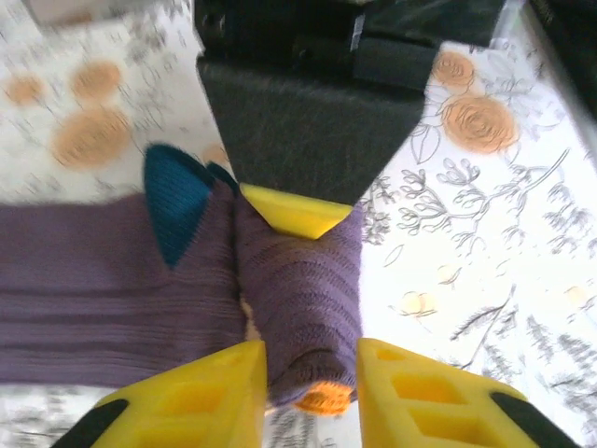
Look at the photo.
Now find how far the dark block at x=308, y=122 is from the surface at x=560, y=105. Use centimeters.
The distance is about 18.3 centimeters.
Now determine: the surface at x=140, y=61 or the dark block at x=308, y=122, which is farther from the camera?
That's the surface at x=140, y=61.
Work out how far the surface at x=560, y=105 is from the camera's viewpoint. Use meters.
It's 0.200 meters away.
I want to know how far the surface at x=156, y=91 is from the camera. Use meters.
I'd estimate 0.200 meters.
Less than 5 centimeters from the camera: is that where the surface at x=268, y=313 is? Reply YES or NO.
NO
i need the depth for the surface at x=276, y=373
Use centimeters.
Somewhere near 10.3 centimeters.
